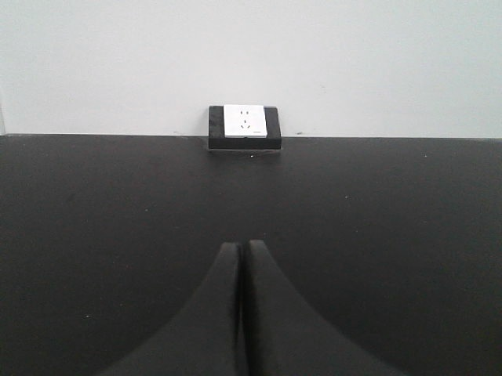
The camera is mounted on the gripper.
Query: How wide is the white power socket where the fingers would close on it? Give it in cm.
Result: 8.5 cm.
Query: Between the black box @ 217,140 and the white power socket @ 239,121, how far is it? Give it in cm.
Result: 6.4 cm.
